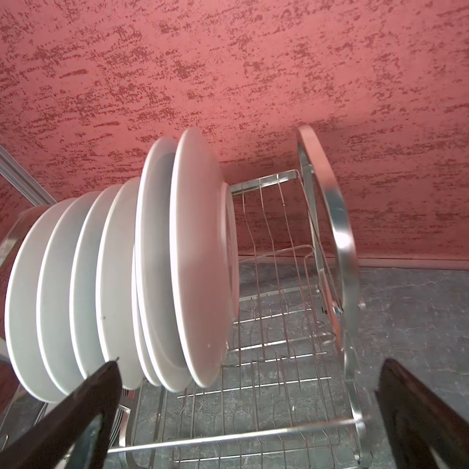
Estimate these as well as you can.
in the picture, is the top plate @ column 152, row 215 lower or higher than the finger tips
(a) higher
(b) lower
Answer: (a) higher
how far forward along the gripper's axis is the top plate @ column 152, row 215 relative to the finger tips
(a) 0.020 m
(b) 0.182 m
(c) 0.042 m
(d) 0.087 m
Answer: (d) 0.087 m
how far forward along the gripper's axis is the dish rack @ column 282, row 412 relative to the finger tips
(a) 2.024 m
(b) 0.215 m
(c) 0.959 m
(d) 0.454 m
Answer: (b) 0.215 m
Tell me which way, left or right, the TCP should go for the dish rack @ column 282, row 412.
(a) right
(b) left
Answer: (a) right
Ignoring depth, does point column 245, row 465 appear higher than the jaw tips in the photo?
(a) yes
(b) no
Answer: (b) no
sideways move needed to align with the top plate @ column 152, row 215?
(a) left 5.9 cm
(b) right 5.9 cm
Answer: (a) left 5.9 cm
